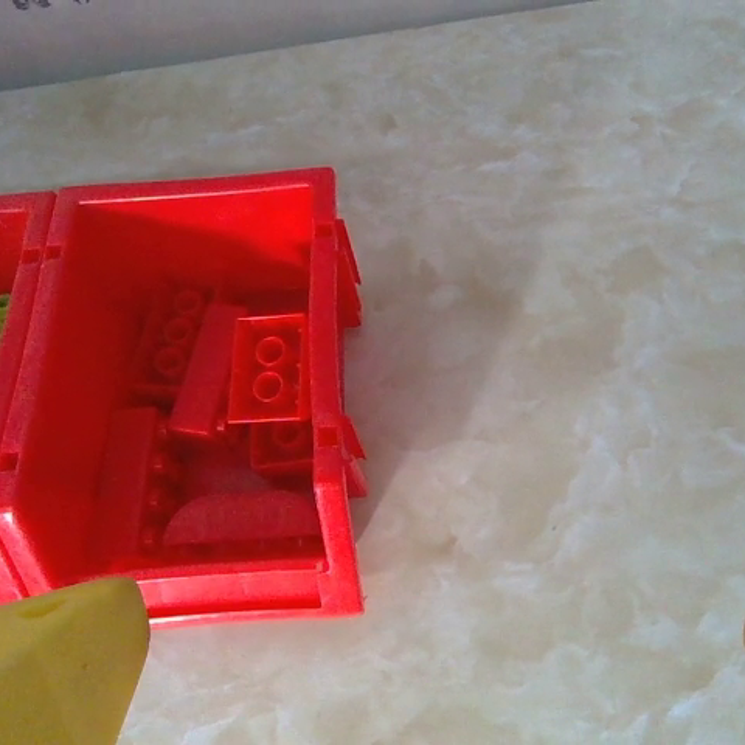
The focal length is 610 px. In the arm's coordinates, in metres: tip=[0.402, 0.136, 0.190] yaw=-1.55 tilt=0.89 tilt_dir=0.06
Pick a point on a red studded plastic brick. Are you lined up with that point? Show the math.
Red studded plastic brick: pixel (176, 450)
Going straight down, the gripper lands at: (466, 646)
Offset right in the picture ≈ -0.128 m
Offset up in the picture ≈ 0.080 m
Picture right, in the arm's axes = (cos(yaw), sin(yaw)) = (cos(-1.55), sin(-1.55)) = (0.021, -1.000)
Picture up, in the arm's axes = (-sin(yaw), cos(yaw)) = (1.000, 0.021)
Move = offset right × picture right + offset up × picture up = -0.128 × (0.021, -1.000) + 0.080 × (1.000, 0.021) = (0.077, 0.130) m
Goal = tip + move = (0.402, 0.136) + (0.077, 0.130) = (0.479, 0.266) m
Distance to move = √(0.077² + 0.130²) = 0.151 m
Lined up (within 0.02 m)? 0.151 ≥ 0.02, so no
